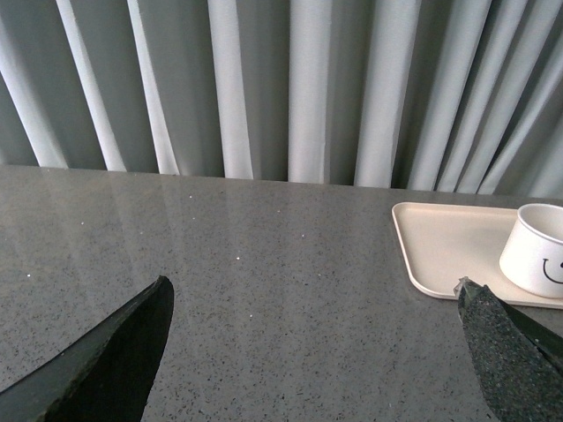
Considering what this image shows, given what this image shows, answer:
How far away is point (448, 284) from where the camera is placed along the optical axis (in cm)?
44.4

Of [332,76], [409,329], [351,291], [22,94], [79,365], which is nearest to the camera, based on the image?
[79,365]

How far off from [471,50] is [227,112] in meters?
0.40

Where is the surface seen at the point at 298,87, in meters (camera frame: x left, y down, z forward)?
(-0.029, -0.206, 0.592)

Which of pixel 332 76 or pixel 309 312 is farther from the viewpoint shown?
pixel 332 76

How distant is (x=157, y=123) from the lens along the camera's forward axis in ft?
2.10

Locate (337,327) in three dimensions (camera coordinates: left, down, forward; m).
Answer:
(-0.061, 0.128, 0.382)

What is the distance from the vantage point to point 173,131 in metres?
0.65

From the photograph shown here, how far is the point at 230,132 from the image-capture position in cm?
65.0

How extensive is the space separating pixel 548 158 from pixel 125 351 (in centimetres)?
75.8

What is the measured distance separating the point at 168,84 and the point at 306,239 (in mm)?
356

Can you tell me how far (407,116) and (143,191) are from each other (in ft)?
1.67

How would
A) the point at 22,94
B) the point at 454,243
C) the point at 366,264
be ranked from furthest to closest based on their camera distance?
the point at 22,94, the point at 454,243, the point at 366,264

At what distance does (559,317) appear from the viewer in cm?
40.0

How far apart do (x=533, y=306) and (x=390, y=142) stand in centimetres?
33.8

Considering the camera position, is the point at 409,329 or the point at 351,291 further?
the point at 351,291

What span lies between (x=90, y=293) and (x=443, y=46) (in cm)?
60.9

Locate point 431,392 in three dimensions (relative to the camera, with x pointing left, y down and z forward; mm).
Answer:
(-138, 166, 318)

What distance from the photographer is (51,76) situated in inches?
25.81

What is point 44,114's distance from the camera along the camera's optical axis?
67.3 centimetres

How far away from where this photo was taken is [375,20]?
1.758 ft

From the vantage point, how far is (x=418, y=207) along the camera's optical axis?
605mm
